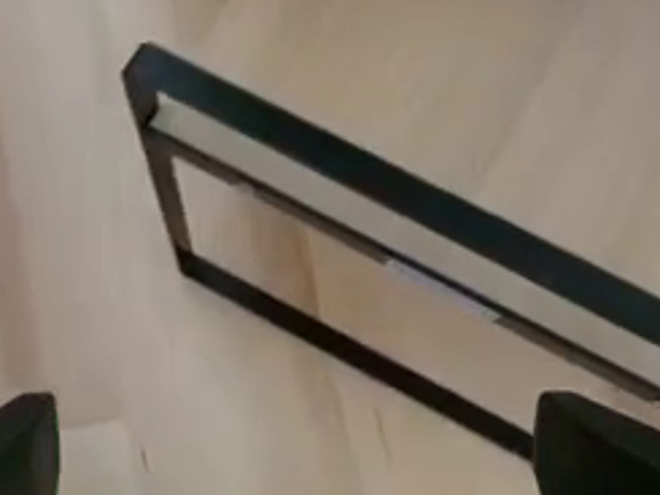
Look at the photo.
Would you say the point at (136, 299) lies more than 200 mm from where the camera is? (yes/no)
Yes
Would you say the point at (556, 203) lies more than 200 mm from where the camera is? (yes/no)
Yes
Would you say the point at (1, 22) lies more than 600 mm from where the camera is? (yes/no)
No
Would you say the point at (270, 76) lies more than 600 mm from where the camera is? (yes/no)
No
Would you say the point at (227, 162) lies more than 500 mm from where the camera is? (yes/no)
No
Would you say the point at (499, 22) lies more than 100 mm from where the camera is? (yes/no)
Yes
